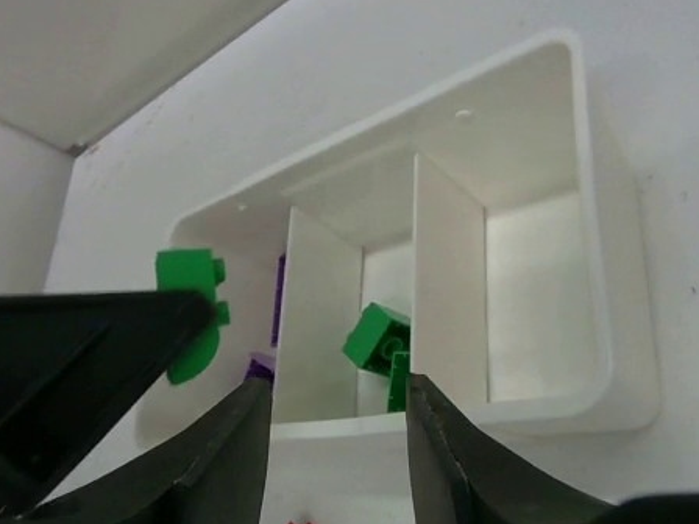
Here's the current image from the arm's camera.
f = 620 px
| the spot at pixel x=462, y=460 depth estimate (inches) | 3.5 |
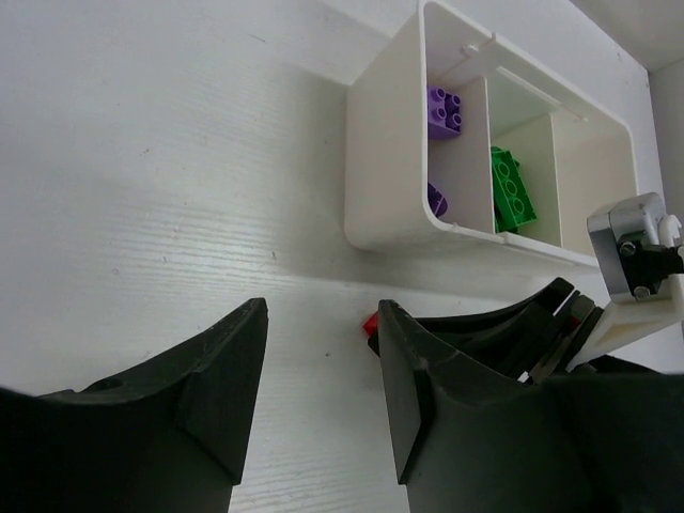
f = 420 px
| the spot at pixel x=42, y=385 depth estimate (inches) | 7.4 |
